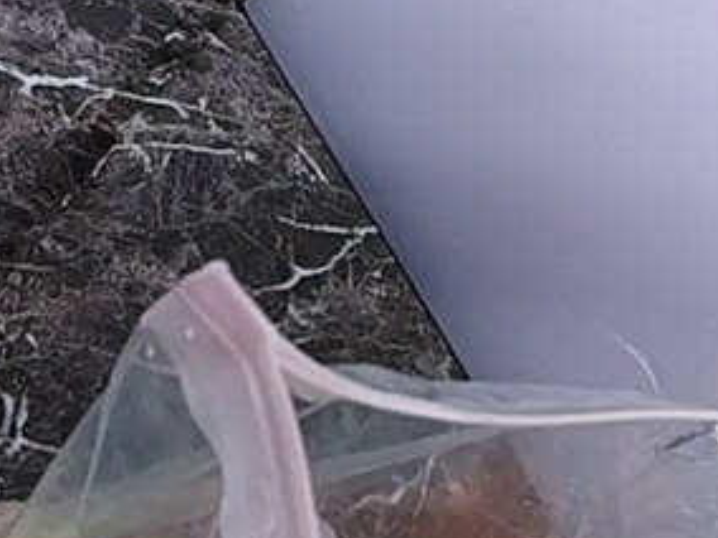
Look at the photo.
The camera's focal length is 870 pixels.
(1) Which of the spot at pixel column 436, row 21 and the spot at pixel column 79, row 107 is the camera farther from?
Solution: Of the spot at pixel column 436, row 21 and the spot at pixel column 79, row 107, the one farther from the camera is the spot at pixel column 436, row 21.
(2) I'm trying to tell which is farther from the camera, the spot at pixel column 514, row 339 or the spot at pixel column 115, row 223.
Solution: Between the spot at pixel column 514, row 339 and the spot at pixel column 115, row 223, the more distant from the lens is the spot at pixel column 514, row 339.
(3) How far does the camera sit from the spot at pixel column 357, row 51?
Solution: The range from the camera to the spot at pixel column 357, row 51 is 80.2 cm.
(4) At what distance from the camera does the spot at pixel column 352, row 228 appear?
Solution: The picture puts the spot at pixel column 352, row 228 at a depth of 69.9 cm.
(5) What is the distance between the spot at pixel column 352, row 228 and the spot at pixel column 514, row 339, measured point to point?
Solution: A string stretched from the spot at pixel column 352, row 228 to the spot at pixel column 514, row 339 would measure 17.5 cm.
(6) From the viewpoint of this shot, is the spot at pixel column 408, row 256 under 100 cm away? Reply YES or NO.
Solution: YES.
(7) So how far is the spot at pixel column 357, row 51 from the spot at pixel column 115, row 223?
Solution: The spot at pixel column 357, row 51 and the spot at pixel column 115, row 223 sit about 36.9 cm from each other.
